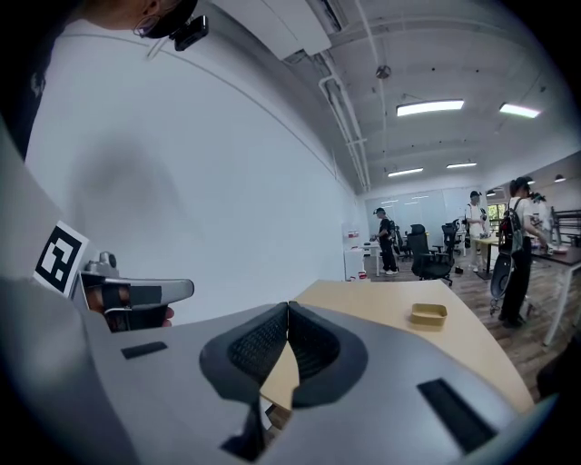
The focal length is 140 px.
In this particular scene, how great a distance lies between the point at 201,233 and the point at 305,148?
1.339m

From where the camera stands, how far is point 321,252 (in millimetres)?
1349

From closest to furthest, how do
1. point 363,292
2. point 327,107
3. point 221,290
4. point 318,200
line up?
point 221,290 < point 363,292 < point 318,200 < point 327,107

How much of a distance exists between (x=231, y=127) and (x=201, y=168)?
0.308 metres

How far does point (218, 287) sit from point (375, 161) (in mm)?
5393

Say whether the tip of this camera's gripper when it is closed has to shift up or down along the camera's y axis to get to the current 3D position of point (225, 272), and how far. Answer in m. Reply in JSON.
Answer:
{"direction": "down", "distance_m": 0.101}

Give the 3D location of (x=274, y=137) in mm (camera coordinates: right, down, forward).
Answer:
(-114, -687, 858)

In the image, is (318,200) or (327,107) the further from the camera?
(327,107)

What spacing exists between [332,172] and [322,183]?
0.689m

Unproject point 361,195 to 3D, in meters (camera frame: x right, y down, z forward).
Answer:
(2.660, -1.425, 4.703)

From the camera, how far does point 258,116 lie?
725 mm

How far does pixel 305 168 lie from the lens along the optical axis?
1.234m

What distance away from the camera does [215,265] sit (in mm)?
467

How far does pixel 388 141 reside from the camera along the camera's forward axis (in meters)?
3.015

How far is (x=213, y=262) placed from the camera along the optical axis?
0.462 m

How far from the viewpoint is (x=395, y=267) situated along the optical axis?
275.5 cm

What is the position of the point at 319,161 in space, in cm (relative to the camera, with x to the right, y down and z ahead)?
(36.2, -92.5, 160.9)

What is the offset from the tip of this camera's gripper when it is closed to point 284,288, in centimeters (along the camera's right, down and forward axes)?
(-3.0, 27.9, 69.4)

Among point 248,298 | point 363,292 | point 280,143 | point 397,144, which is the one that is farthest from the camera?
point 397,144

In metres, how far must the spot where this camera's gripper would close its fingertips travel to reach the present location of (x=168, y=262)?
0.429

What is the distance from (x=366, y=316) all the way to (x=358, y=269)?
1.613 metres

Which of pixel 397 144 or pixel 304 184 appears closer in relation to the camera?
pixel 304 184

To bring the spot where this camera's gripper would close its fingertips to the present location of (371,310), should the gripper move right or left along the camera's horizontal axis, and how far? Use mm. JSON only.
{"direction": "right", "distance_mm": 418}

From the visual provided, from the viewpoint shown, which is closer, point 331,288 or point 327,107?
point 331,288

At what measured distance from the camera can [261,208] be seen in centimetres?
71.0

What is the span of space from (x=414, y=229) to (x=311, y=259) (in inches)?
77.38

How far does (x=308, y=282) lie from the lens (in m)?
1.056
